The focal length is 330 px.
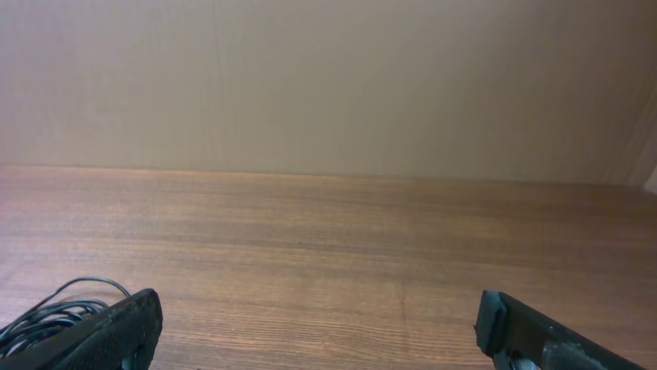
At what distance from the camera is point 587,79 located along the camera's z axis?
53.9 centimetres

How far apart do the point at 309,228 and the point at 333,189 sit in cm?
13.0

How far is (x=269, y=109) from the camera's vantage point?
59.3 cm

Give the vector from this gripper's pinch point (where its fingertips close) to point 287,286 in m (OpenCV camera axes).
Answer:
(-0.041, 0.077, 0.271)

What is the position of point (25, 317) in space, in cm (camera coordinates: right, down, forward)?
(-26.9, 11.9, 29.6)

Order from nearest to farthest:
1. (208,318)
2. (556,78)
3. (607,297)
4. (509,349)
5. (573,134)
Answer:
(509,349), (208,318), (607,297), (556,78), (573,134)

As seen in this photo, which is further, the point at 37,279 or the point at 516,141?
the point at 516,141

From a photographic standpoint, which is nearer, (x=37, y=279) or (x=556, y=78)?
(x=37, y=279)

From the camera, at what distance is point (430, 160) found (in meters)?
0.618

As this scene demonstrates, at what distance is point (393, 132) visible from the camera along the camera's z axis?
59.8cm

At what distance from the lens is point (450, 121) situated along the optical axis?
0.583 meters

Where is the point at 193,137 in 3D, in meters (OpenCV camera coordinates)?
(-0.248, -0.089, 0.625)

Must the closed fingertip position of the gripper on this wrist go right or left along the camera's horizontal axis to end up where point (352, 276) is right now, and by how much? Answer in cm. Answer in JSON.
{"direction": "right", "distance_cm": 3.2}

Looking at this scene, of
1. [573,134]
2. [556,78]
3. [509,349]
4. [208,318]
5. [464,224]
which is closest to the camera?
[509,349]

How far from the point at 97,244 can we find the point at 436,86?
0.557 metres

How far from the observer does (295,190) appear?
0.576m

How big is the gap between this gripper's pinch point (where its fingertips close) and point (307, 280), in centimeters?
29.0

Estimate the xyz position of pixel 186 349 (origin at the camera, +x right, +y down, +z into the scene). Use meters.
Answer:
(-0.123, 0.146, 0.291)

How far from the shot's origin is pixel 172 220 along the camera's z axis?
48.5 centimetres

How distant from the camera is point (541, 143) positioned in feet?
1.935

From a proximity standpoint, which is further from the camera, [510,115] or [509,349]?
[510,115]

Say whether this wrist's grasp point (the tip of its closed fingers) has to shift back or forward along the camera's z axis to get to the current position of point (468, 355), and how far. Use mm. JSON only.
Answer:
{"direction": "forward", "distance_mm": 196}

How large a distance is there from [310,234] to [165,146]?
36.7 centimetres

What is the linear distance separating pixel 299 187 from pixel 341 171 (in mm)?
95

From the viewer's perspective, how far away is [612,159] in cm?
59.4

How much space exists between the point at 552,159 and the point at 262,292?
56.4cm

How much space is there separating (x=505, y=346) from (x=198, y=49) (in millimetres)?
599
